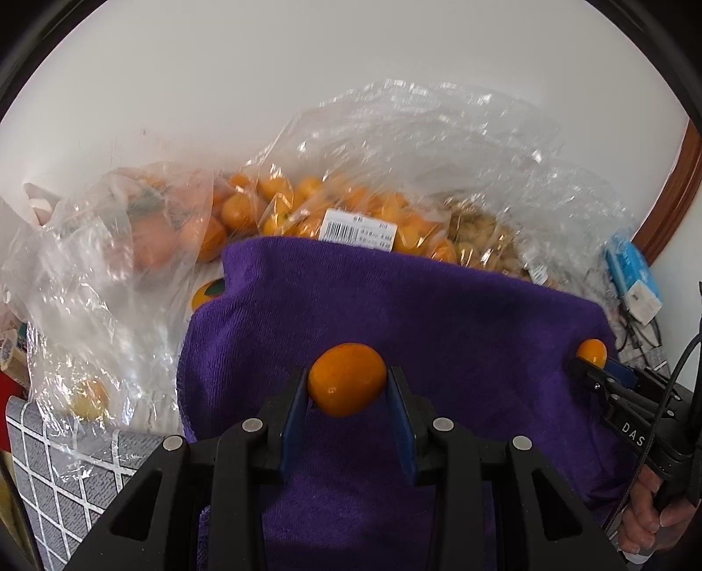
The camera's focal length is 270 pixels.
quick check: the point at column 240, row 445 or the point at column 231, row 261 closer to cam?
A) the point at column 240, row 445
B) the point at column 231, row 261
A
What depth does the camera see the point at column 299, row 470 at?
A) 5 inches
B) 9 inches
A
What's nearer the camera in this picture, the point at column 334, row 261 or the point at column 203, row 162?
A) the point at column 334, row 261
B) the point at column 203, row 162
A
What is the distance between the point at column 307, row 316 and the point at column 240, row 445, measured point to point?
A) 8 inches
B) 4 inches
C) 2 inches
B
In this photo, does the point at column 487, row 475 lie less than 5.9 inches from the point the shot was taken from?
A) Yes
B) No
A
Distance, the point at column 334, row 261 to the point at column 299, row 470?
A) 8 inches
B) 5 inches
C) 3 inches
B
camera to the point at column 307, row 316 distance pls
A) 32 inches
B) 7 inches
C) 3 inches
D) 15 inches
B
